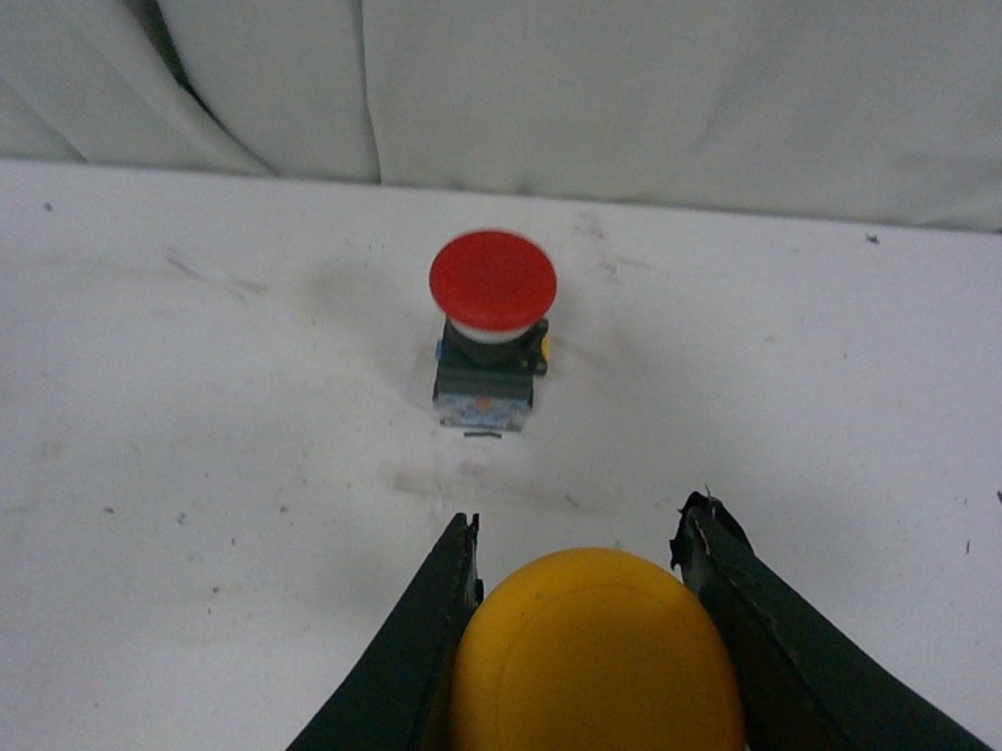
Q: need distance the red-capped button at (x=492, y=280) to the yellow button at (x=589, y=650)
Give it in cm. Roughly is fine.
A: 13 cm
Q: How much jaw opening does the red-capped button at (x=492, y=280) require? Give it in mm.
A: 38 mm
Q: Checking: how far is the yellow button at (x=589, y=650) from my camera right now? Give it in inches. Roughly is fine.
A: 3 in
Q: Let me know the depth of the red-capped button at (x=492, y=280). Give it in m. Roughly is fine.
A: 0.19 m
